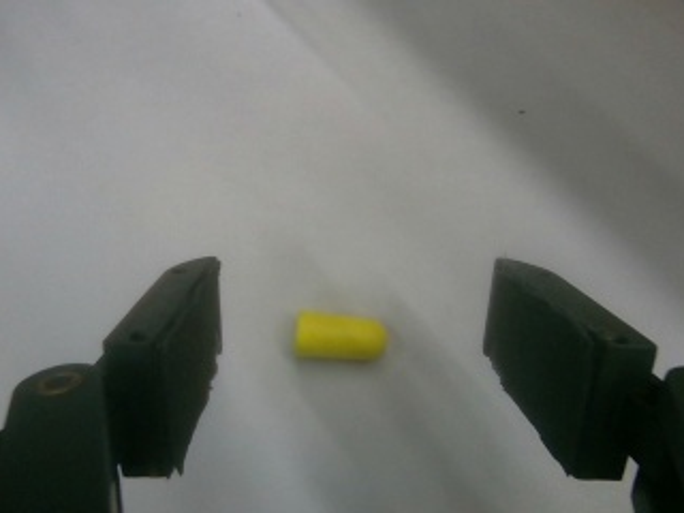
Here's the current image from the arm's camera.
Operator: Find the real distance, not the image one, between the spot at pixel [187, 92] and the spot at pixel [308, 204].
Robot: Around 2.4 inches.
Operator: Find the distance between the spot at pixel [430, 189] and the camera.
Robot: Around 5.9 inches.
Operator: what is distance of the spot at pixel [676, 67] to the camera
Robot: Around 6.6 inches.
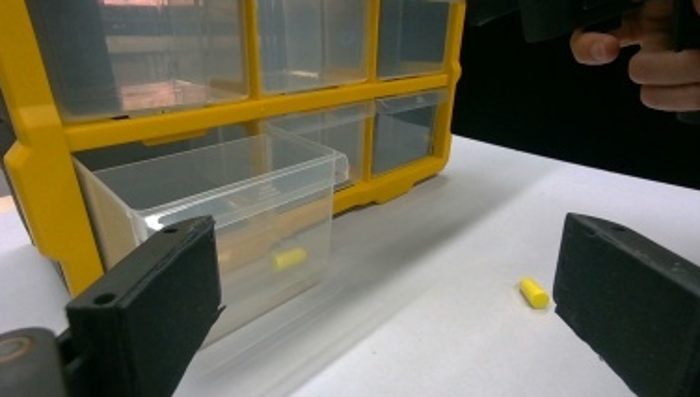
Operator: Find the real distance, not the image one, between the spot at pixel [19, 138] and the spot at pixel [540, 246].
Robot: Around 14.6 inches.
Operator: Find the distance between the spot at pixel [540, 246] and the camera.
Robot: Around 14.0 inches.
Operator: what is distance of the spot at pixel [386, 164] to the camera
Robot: Around 16.7 inches.
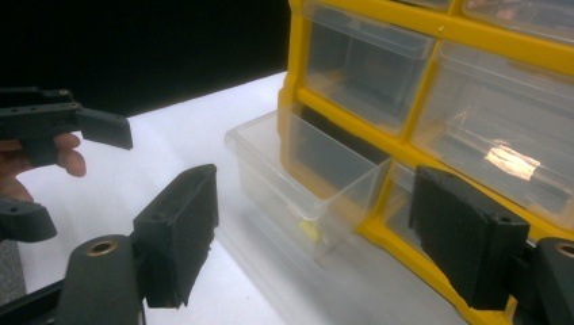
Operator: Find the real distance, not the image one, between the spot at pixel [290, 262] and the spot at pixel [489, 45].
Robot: Around 9.1 inches.
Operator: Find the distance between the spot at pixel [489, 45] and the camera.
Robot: Around 6.6 inches.
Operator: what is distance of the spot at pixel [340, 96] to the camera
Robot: Around 10.7 inches.
